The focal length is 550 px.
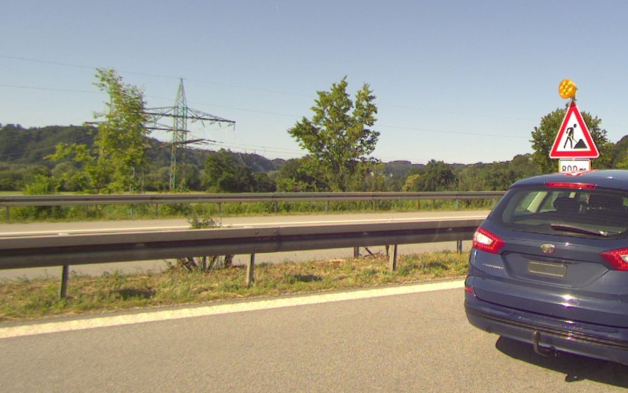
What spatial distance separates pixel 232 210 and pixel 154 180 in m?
3.78

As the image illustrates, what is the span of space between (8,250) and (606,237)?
5452 millimetres

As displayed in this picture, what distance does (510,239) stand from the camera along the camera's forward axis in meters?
3.80

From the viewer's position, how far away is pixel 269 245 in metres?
6.76

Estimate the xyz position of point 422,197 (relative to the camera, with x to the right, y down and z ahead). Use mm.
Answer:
(5180, 55, 25834)

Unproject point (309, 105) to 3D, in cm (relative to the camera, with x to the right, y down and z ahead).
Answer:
(-19, -451, 2862)

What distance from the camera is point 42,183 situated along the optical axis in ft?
68.9

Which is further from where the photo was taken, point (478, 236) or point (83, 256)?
point (83, 256)

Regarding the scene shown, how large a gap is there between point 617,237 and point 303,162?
2546 centimetres

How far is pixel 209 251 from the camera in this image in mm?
6563

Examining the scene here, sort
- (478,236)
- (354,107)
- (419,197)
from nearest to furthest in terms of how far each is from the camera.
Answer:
(478,236), (419,197), (354,107)

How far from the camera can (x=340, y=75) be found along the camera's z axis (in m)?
28.8

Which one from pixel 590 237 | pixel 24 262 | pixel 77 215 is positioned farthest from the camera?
pixel 77 215

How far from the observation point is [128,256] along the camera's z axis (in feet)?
20.4

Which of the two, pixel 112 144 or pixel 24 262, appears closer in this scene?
pixel 24 262

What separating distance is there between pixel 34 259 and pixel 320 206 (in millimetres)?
18339

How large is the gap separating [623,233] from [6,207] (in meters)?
21.0

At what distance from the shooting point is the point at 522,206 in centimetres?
495

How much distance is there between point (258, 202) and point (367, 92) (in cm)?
930

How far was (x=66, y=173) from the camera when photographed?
74.6 feet

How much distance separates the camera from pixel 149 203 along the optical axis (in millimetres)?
22409

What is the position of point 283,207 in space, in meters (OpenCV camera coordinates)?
(-1.03, 0.39, 20.78)

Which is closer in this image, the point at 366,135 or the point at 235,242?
the point at 235,242
